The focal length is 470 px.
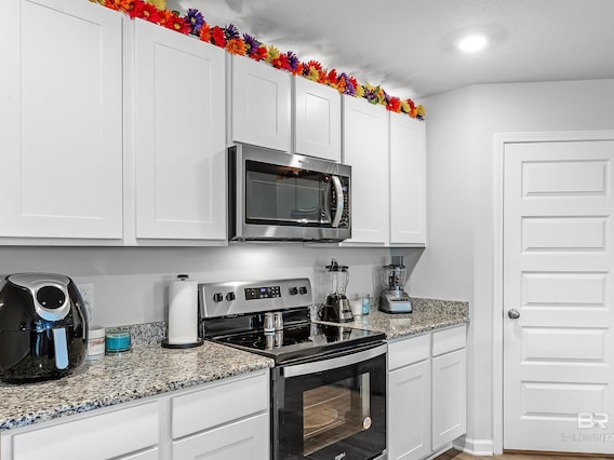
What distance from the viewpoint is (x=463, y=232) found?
320 cm

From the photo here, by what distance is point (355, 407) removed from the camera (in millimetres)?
2285

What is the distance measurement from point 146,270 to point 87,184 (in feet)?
1.94

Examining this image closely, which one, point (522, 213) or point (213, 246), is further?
point (522, 213)

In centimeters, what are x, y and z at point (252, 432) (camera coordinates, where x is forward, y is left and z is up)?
(183, 21, -79)

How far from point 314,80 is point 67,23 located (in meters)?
1.28

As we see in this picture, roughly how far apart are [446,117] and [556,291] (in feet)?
4.50

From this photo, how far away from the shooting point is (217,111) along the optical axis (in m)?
2.10

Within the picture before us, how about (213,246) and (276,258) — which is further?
(276,258)

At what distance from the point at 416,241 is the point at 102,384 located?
2.30 m

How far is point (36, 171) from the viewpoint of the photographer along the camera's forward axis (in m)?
1.58

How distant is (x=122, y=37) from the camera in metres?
1.81

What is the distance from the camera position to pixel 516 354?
10.2ft

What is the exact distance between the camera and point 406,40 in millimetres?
2465

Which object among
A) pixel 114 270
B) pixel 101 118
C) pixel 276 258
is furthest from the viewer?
pixel 276 258

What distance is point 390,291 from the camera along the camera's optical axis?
10.7ft

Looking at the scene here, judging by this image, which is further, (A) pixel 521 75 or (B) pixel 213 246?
(A) pixel 521 75

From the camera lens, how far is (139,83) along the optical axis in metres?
1.86

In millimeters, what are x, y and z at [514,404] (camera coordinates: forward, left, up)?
(3086, -1357, -1144)

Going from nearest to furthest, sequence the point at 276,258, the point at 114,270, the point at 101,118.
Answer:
the point at 101,118 < the point at 114,270 < the point at 276,258

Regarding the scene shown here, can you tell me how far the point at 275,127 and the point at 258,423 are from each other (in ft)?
4.49

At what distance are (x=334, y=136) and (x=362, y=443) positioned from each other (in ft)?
5.35

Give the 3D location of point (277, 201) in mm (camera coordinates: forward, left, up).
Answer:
(2296, 146, 140)
